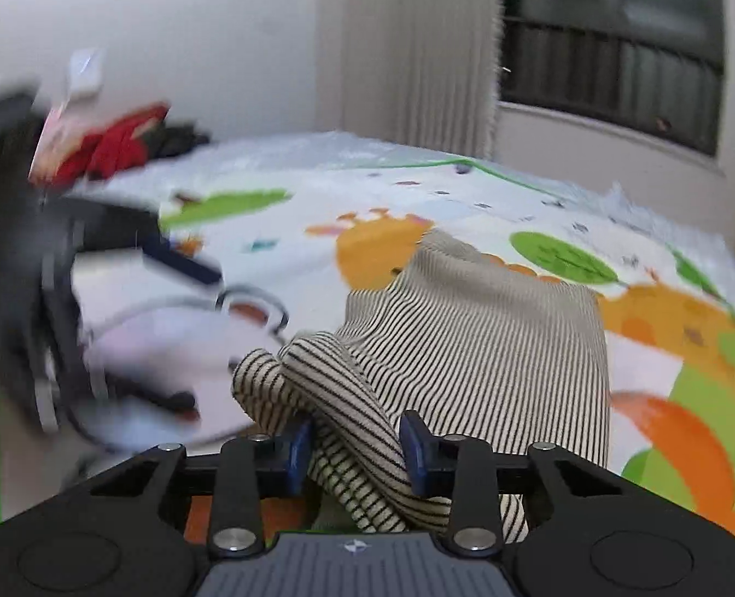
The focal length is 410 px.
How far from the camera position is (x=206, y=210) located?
59.9 centimetres

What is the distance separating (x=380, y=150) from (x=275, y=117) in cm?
82.5

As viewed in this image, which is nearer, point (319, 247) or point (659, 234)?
point (319, 247)

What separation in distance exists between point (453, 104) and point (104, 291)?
7.366 feet

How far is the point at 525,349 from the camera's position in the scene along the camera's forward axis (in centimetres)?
25.4

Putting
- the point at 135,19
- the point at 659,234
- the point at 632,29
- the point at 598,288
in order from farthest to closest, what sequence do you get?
the point at 632,29 → the point at 135,19 → the point at 659,234 → the point at 598,288

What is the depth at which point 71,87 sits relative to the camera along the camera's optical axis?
108.9cm

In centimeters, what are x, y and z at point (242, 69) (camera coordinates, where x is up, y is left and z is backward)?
(107.5, 56.9, -161.7)

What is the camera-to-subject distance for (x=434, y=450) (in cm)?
9.7

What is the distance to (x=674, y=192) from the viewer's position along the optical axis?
60.86 inches

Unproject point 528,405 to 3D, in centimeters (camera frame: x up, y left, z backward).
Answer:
(-5.6, -8.6, -20.0)

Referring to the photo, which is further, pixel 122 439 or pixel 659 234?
pixel 659 234

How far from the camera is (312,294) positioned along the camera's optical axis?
1.224 feet

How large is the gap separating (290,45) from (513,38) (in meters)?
1.296

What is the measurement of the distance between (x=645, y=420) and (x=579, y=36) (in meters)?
2.335

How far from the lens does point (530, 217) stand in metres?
0.660

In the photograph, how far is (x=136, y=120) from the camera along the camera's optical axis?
1189mm

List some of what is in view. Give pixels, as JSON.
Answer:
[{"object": "cartoon-print blanket", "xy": [405, 199]}, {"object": "striped knit garment", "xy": [476, 346]}]
